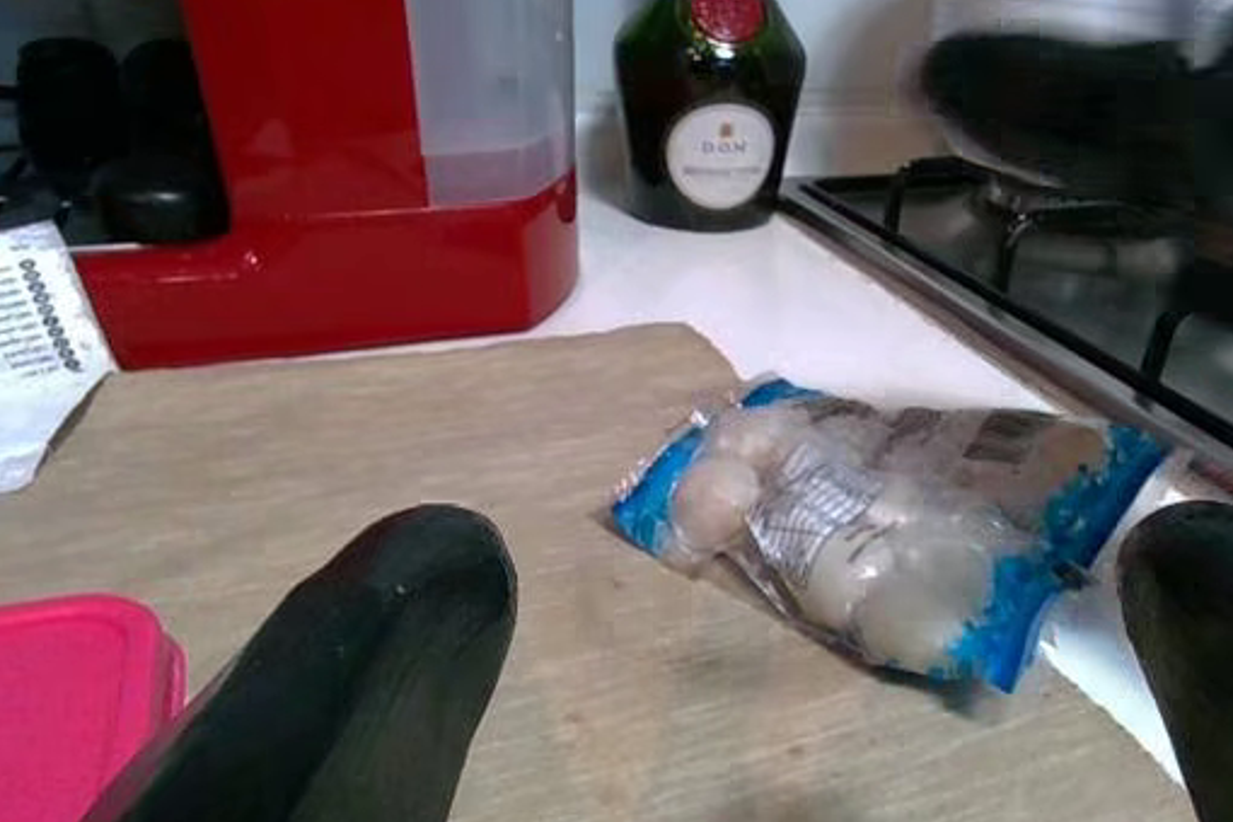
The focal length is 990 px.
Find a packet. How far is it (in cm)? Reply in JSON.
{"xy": [915, 533], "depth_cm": 23.9}
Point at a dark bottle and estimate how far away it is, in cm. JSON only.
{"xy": [711, 56], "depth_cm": 48.4}
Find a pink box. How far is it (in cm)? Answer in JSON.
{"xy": [66, 682], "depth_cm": 18.9}
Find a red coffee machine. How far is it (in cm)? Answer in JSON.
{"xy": [378, 30], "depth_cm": 31.9}
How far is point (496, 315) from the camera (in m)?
0.39
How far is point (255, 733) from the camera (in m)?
0.06
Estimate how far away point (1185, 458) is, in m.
0.33
